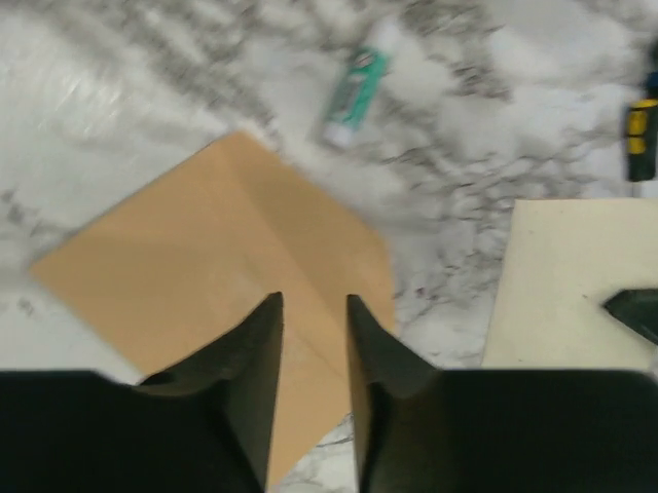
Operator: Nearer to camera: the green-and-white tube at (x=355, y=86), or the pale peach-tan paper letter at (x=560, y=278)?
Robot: The pale peach-tan paper letter.
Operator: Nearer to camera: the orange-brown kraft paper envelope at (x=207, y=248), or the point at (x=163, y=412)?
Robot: The point at (x=163, y=412).
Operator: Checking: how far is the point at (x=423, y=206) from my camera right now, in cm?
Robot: 30.6 cm.
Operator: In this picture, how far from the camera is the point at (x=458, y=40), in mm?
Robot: 287 mm.
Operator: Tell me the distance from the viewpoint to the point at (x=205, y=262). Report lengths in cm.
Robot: 23.5 cm.
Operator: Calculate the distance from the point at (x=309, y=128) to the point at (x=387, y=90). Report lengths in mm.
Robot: 63 mm.
